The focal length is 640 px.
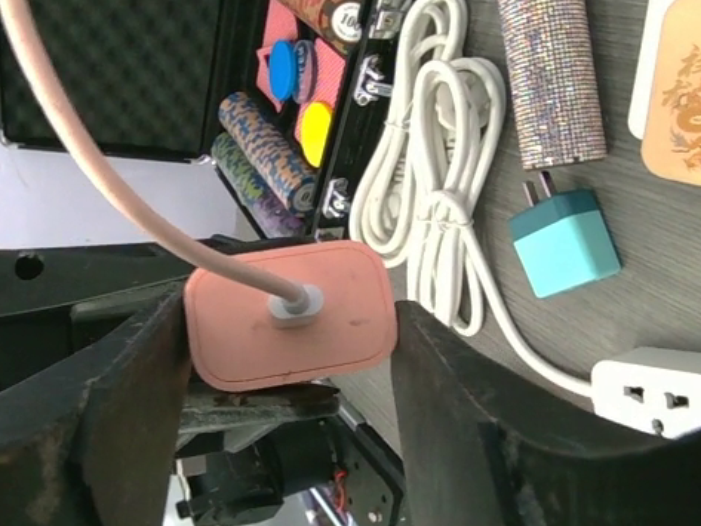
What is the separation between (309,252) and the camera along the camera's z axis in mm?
133

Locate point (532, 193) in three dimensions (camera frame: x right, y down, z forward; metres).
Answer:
(0.096, -0.038, 0.348)

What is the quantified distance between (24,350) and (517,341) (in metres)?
0.28

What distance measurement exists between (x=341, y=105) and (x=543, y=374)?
8.52 inches

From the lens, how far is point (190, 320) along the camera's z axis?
0.13 m

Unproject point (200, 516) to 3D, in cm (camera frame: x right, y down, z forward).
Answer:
(-11.5, 19.3, 48.9)

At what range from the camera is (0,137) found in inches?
22.96

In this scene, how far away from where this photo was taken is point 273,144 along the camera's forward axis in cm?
53.5

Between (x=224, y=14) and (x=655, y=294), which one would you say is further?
(x=224, y=14)

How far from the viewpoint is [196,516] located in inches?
19.23

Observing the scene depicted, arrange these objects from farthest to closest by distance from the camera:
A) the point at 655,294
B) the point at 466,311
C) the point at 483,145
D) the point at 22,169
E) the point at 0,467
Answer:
the point at 22,169 > the point at 466,311 > the point at 483,145 > the point at 655,294 > the point at 0,467

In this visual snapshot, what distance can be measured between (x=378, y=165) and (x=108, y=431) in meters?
0.34

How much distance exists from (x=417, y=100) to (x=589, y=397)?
0.18 metres

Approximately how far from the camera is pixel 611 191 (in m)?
0.32

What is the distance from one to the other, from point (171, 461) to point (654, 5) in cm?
24.9

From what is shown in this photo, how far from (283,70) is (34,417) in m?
0.48

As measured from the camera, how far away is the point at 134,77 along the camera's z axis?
59.2cm

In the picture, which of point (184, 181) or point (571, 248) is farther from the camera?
point (184, 181)

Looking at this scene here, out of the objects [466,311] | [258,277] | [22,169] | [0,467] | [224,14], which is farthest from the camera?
[22,169]

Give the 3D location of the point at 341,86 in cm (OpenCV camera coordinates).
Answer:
(-0.7, -12.1, 43.3)

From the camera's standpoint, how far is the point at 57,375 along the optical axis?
93 mm

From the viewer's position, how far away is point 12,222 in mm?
651

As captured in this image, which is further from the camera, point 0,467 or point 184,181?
point 184,181
